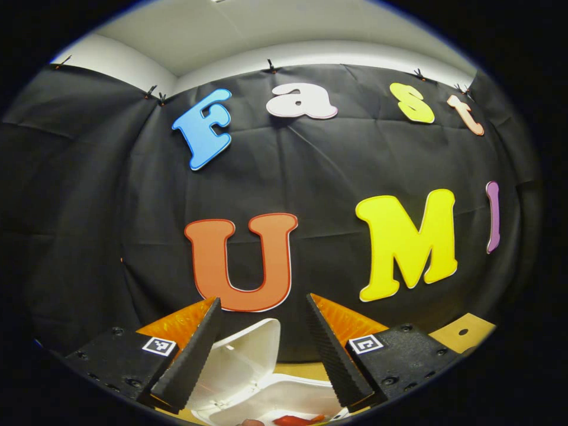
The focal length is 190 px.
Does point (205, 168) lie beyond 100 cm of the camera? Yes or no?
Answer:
no
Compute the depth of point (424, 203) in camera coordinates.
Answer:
42.8 cm
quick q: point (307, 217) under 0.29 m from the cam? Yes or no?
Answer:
no
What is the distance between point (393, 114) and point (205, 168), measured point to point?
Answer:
69.1 cm
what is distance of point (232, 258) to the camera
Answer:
44.4 cm
